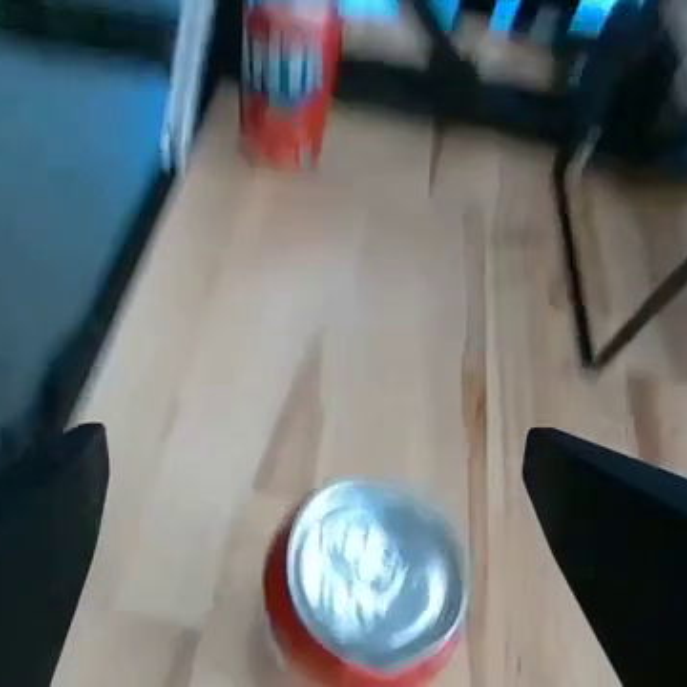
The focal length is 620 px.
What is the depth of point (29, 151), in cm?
46.9
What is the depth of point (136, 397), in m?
0.350
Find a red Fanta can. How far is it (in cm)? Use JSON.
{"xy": [292, 27], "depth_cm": 38.4}
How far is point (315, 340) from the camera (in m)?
0.385
